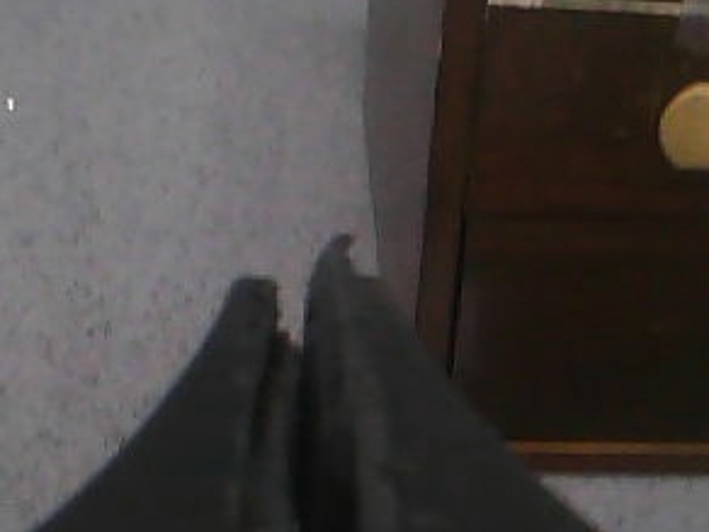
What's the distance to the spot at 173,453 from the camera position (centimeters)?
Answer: 8.6
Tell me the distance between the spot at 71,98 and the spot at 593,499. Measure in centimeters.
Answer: 36.6
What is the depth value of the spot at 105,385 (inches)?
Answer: 18.9
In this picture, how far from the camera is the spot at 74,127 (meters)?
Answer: 0.630
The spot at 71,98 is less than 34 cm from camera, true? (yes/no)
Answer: No.
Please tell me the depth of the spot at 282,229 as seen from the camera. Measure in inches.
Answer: 22.1
